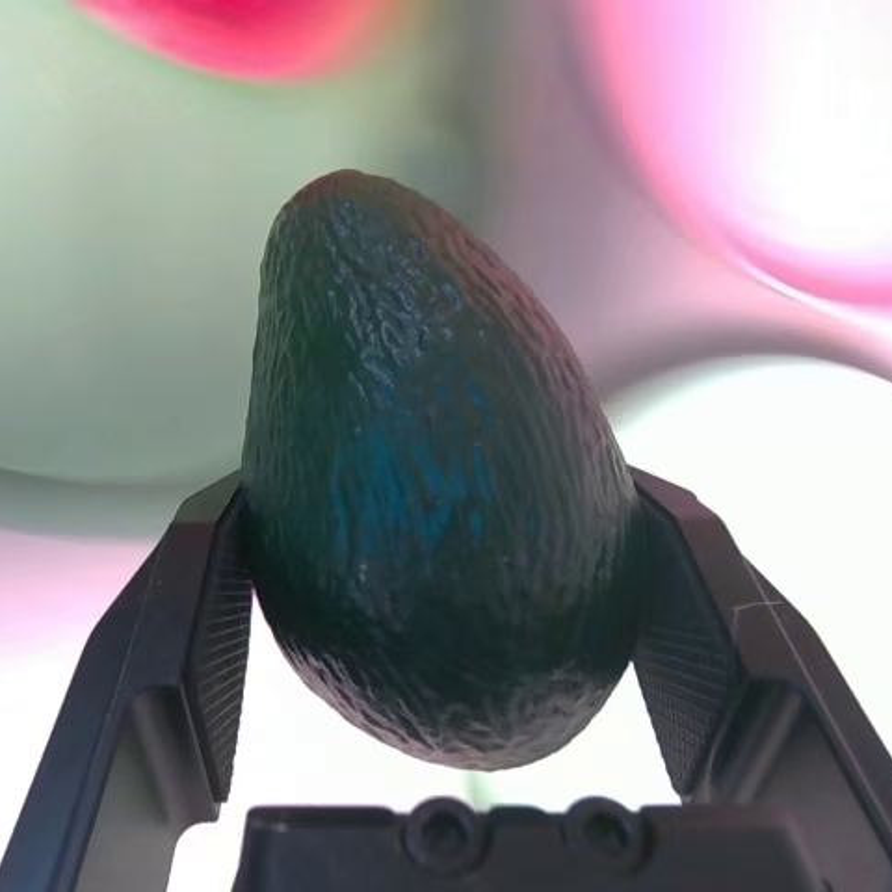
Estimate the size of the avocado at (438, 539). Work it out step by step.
True span ≈ 8.1 cm
Edge pixels: (425, 759), (459, 223)
Apparent span = √((459 - 425)² + (759 - 223)²) = 537 px
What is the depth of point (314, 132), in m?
0.20
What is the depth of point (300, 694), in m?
0.21
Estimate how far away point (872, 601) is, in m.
0.21
